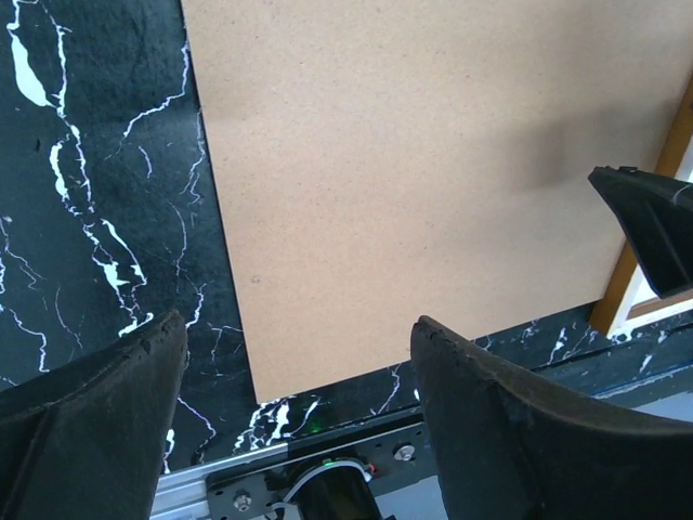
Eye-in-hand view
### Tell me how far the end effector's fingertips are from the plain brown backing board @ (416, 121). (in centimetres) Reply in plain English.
15.1 cm from the fingertips.

